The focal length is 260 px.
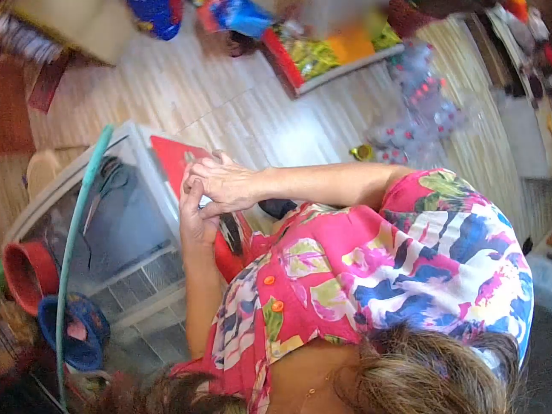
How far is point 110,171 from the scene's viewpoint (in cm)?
48.6

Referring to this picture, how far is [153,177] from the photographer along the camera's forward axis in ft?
1.687

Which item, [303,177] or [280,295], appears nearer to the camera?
[280,295]

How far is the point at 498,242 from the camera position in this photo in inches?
5.23

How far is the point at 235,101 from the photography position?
120.5 centimetres

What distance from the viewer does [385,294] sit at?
0.591ft

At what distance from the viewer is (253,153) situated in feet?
4.177

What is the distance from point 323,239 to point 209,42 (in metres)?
1.286

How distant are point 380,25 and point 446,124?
1.942 feet

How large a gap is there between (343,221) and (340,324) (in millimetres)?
132

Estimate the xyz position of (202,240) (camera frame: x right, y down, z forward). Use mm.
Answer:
(-117, 53, 402)

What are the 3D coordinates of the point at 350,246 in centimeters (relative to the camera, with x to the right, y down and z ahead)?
(7.3, 3.9, 24.9)

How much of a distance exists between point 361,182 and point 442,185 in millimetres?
138

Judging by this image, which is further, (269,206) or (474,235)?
(269,206)

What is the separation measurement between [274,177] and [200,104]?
39.79 inches

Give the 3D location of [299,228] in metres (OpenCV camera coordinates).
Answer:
(0.028, 0.026, 0.319)

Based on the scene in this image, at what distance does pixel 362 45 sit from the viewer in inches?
37.76

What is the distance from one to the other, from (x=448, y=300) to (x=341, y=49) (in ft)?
3.782

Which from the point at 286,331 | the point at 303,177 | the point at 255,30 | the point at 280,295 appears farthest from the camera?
the point at 255,30

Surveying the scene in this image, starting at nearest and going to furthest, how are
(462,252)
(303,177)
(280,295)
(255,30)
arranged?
(462,252) → (280,295) → (303,177) → (255,30)

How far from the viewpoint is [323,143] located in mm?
1241

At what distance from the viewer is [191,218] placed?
393 mm

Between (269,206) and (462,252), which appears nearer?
(462,252)
